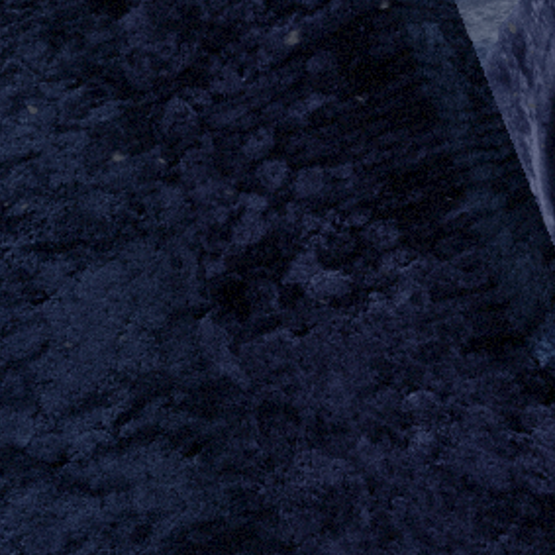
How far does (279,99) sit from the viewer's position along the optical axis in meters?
2.49

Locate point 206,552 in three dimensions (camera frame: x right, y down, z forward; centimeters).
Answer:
(-28, 118, 322)

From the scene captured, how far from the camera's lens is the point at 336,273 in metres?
2.55

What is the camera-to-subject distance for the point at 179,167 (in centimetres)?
293

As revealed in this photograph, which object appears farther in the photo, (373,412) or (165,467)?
(165,467)

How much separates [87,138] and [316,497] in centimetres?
190

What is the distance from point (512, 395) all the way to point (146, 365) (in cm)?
168

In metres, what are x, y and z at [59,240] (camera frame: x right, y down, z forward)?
(-0.98, -0.20, 3.10)

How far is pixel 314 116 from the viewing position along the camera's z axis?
7.90 ft

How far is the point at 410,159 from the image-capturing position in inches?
86.6

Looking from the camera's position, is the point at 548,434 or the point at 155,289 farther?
the point at 155,289

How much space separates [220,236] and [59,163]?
86 centimetres

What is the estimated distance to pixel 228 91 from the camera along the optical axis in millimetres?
2653

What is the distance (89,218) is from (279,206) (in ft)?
3.20

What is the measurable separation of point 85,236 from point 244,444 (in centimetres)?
119

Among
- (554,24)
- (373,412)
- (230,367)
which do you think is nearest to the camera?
(373,412)

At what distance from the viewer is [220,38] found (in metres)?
2.59

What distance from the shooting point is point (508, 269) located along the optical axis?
2.20 m

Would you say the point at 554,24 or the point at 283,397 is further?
the point at 554,24

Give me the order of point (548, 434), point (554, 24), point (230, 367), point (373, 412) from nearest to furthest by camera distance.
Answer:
1. point (548, 434)
2. point (373, 412)
3. point (230, 367)
4. point (554, 24)

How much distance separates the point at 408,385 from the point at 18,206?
76.4 inches

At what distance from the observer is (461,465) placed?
242 cm

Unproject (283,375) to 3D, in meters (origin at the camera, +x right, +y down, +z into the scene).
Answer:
(0.04, 0.39, 2.85)
